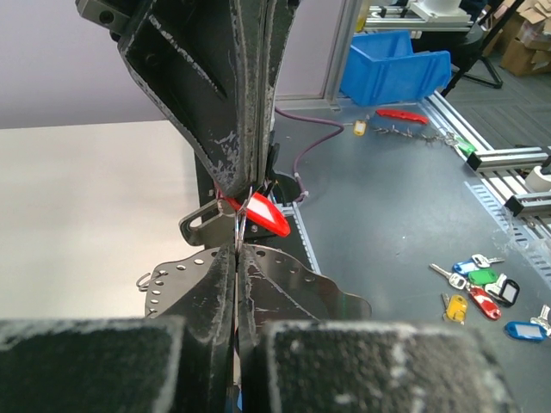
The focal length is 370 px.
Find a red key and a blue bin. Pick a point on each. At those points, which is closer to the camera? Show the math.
Red key: at (484, 301), depth ~ 51.6 cm
Blue bin: at (393, 75), depth ~ 81.1 cm
Comparison: 51.6 < 81.1
Closer: red key
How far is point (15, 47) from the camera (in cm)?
70.1
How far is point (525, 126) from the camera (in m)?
2.38
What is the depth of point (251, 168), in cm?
13.8
